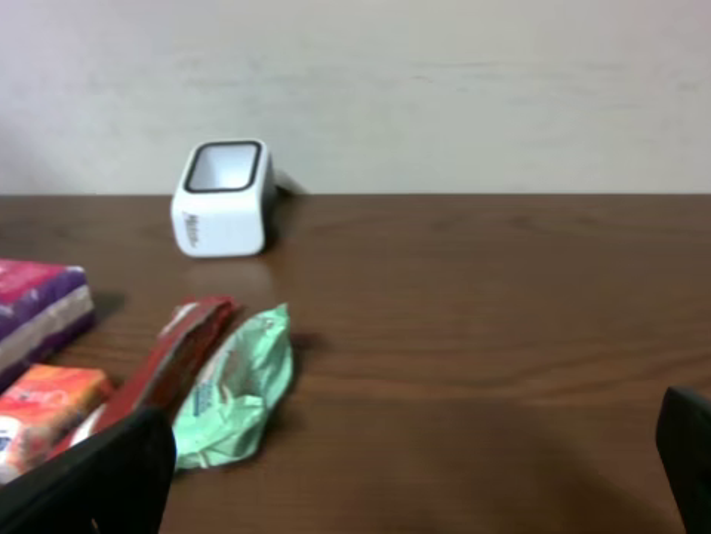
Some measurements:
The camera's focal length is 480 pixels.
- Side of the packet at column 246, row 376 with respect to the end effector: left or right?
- left
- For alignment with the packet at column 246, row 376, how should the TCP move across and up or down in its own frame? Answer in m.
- 0.097m left and 0.111m down
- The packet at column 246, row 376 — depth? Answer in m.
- 0.291m
